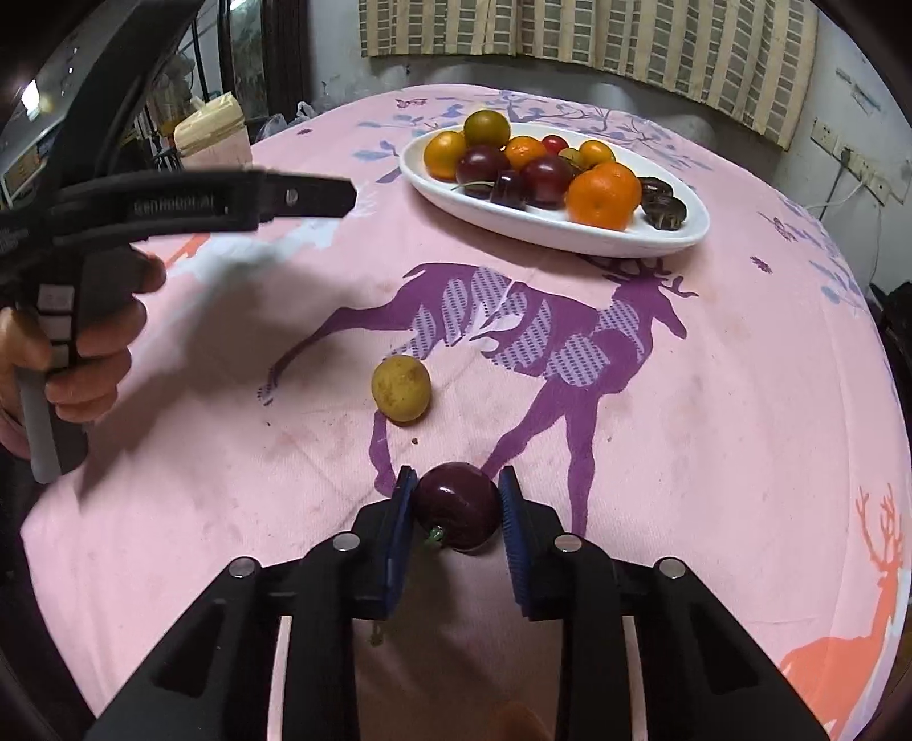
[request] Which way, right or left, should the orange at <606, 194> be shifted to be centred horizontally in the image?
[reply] Left.
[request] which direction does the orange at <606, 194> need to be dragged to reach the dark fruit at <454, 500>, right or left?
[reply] Left.
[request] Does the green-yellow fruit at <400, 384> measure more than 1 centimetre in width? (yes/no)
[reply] Yes.
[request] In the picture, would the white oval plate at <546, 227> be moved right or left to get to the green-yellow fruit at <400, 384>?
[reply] Left.
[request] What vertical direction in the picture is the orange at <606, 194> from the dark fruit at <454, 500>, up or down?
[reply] Up.
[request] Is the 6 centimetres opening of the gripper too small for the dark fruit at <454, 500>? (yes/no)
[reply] No.
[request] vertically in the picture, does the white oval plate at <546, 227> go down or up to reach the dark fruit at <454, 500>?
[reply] Down.
